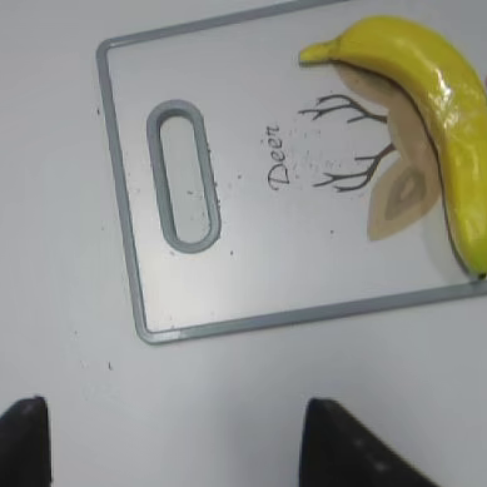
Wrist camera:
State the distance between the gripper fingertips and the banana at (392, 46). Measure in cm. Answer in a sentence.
From the end effector fingertips to the banana at (392, 46) it is 35.3cm.
